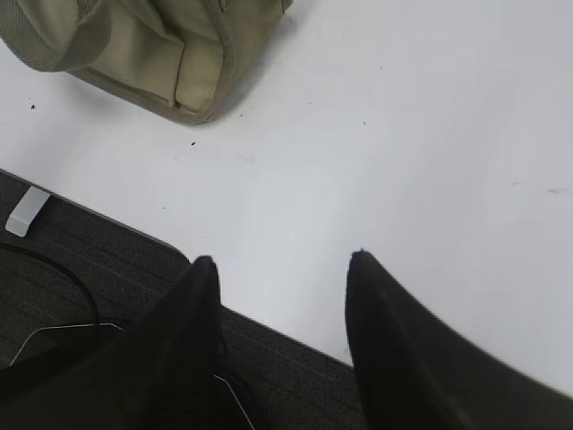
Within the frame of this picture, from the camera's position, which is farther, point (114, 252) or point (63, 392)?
point (114, 252)

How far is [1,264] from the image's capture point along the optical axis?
1.050 meters

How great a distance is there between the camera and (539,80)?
38.4 centimetres

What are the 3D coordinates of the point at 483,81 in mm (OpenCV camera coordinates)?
(169, -101, 384)

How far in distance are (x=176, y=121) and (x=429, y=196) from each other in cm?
21.5

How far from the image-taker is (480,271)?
1.048 ft

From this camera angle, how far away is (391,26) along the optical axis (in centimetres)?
40.9

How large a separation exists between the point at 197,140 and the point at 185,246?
92mm

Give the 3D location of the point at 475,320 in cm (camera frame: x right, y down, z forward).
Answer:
(13.0, 8.4, 30.7)

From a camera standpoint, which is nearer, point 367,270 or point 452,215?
point 367,270

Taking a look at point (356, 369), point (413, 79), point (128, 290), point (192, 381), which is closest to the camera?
point (192, 381)

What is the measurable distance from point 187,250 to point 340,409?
70.7 centimetres

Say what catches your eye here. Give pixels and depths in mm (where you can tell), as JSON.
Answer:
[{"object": "white tape strip", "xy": [27, 210], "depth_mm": 1027}, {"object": "black cable", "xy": [72, 279]}, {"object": "yellow bag", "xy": [135, 46], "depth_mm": 338}]

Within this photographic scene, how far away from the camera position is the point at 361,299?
0.102 metres

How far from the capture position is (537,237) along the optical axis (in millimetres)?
329

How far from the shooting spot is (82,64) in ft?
1.013

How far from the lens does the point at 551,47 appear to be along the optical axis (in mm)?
398

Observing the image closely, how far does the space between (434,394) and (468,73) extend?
0.379m
